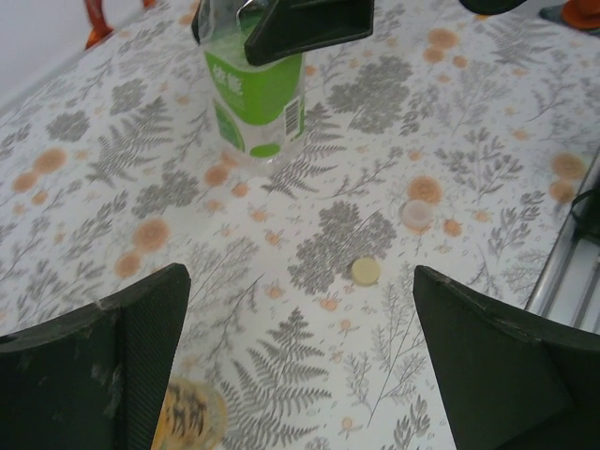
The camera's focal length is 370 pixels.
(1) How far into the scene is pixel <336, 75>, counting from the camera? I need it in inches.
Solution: Close to 20.9 inches.
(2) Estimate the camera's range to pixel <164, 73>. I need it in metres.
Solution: That's 0.550 metres.
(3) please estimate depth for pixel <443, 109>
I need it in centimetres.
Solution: About 49.2 centimetres from the camera.
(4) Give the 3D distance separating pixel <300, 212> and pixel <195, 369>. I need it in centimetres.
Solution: That's roughly 20.2 centimetres.
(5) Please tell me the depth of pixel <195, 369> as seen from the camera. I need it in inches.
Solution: That's 14.1 inches.
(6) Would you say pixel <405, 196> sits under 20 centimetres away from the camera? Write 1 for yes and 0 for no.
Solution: 0
